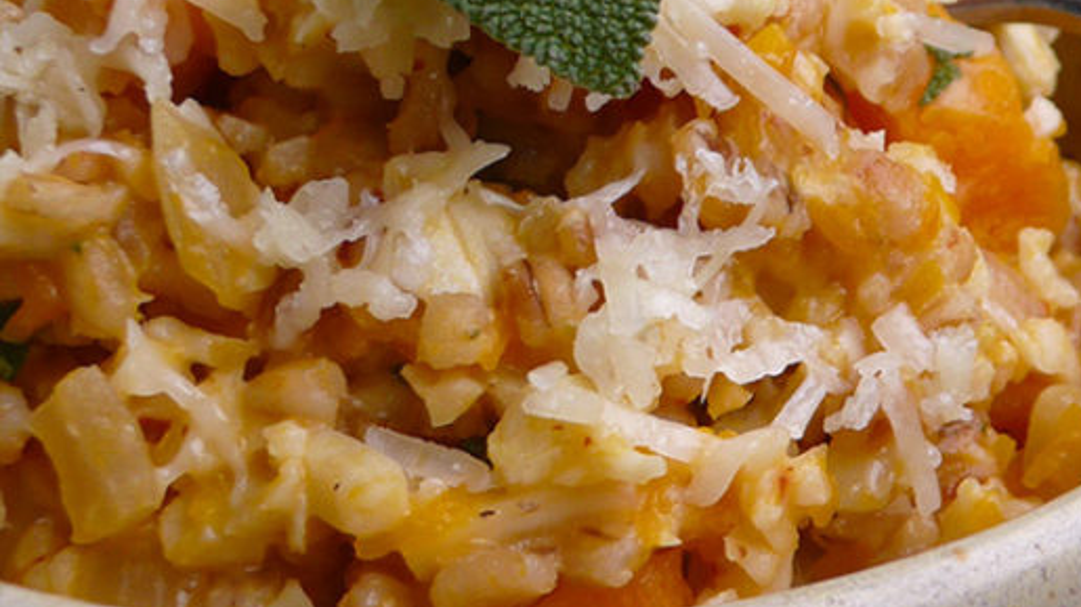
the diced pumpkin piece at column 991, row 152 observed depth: 31.1 centimeters
